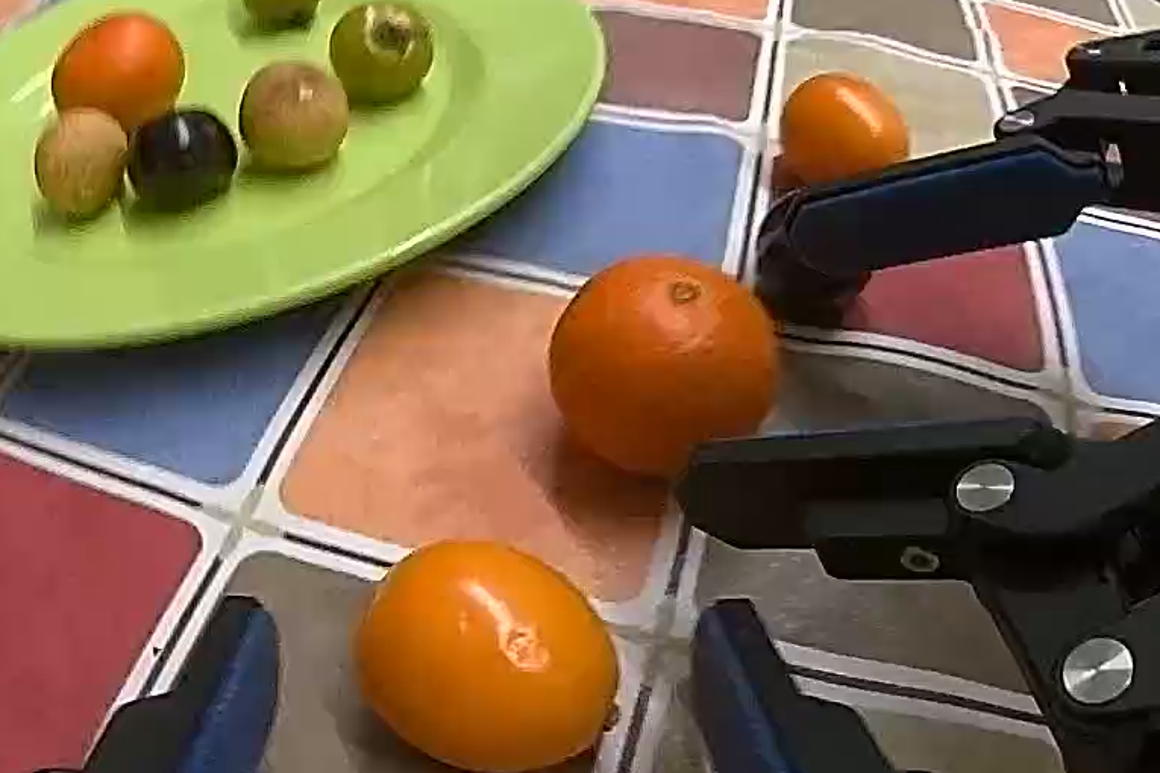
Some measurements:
gripper opening for the small orange fruit near x=490, y=666 (mm): 36
nearer item, the smooth oval citrus near x=843, y=126 vs the small orange fruit near x=490, y=666: small orange fruit
